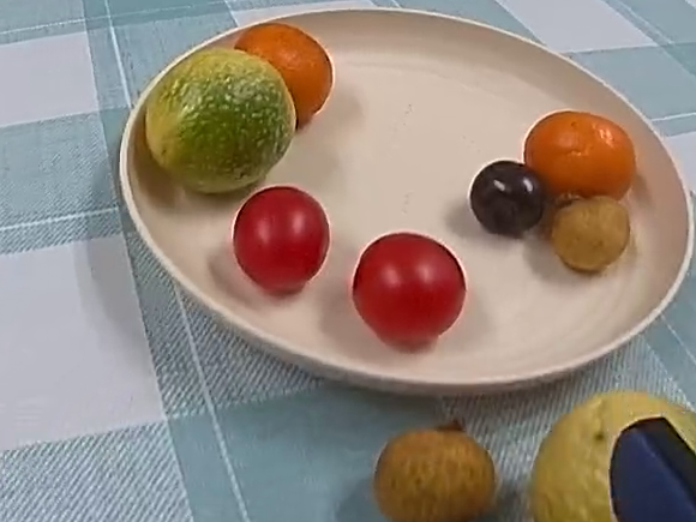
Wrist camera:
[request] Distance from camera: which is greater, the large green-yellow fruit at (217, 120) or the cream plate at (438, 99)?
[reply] It's the cream plate.
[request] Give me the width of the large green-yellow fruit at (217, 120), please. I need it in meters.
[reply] About 0.058 m across.
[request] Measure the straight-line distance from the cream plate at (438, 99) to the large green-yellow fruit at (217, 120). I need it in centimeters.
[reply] It comes to 13.7 cm.
